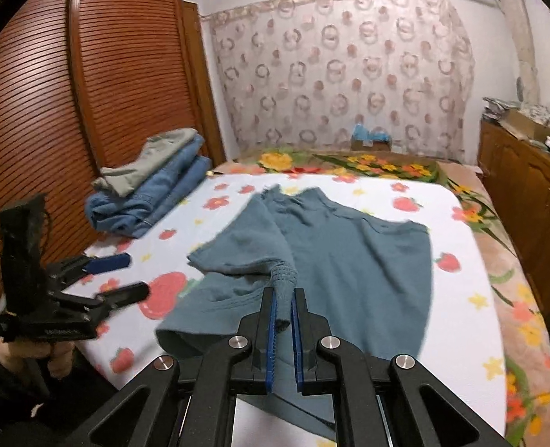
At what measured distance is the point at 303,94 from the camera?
1.930m

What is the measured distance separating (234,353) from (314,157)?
1440 mm

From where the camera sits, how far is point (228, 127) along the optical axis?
233.3 cm

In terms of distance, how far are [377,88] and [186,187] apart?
6.087ft

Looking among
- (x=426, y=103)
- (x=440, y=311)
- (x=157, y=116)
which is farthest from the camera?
(x=426, y=103)

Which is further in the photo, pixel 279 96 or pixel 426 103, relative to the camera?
pixel 279 96

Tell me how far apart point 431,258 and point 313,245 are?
159mm

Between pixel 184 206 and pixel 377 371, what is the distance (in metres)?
0.512

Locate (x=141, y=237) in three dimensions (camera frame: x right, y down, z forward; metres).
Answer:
(-0.261, 0.023, 0.436)

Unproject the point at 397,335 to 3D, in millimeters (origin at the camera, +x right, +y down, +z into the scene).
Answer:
(114, 104, 195)

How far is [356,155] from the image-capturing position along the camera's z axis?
1392 mm

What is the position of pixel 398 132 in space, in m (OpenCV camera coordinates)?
(1.013, -0.771, 1.788)

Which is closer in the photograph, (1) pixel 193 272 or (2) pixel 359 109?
(1) pixel 193 272

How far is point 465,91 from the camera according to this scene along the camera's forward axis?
133.3cm

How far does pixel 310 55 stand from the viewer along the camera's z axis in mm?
1714

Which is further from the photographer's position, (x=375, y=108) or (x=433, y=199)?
(x=375, y=108)

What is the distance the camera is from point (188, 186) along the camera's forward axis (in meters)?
0.516

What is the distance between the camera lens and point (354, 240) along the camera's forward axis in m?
0.325

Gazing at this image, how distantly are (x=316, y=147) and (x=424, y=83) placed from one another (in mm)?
1142

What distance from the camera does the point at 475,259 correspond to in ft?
0.841

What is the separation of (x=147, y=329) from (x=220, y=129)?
2331 mm

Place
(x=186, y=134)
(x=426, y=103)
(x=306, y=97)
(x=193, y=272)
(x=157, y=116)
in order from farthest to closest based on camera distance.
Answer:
(x=306, y=97) → (x=426, y=103) → (x=157, y=116) → (x=186, y=134) → (x=193, y=272)

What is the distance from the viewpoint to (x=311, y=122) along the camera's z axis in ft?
6.729
